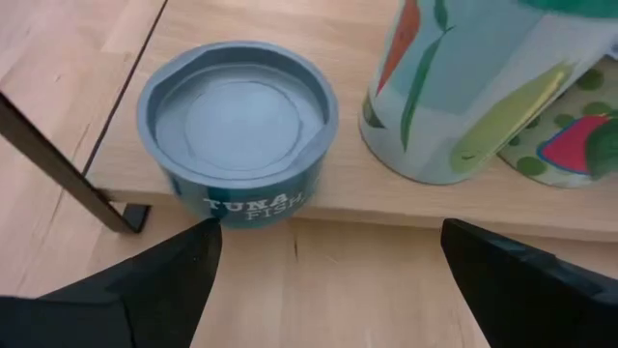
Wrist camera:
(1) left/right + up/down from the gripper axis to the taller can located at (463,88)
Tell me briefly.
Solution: 3.8 centimeters right and 4.7 centimeters up, then it's aligned.
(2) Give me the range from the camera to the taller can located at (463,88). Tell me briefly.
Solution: The depth is 9.5 centimeters.
